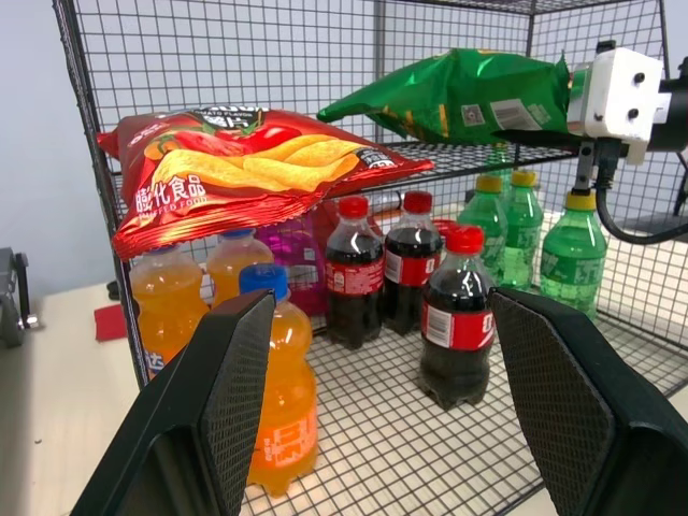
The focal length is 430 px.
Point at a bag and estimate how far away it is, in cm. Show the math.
Position in the image: (461, 91)
Opposite edges: (442, 142), (446, 53)
Span in pixels = sqrt((446 - 442)^2 + (142 - 53)^2) = 89 px
Physical span: about 6.6 cm
Distance from the camera = focal length * physical span / span in pixels = 430 * 6.6 / 89 = 31.9 cm
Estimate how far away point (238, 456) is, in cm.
7.4
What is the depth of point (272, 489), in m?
0.280
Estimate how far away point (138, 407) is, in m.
0.062
